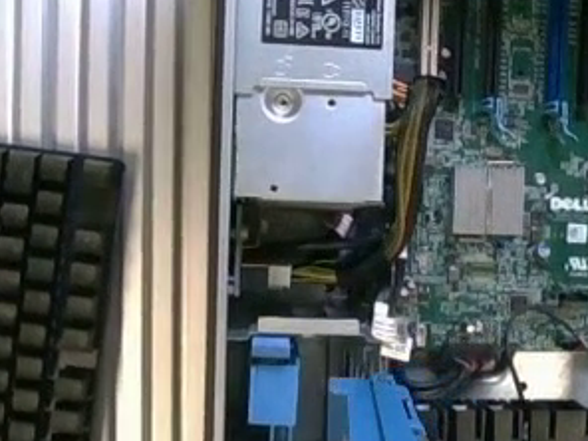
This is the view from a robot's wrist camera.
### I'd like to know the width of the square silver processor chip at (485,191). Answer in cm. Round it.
4 centimeters

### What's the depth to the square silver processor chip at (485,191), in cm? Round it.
48 centimeters

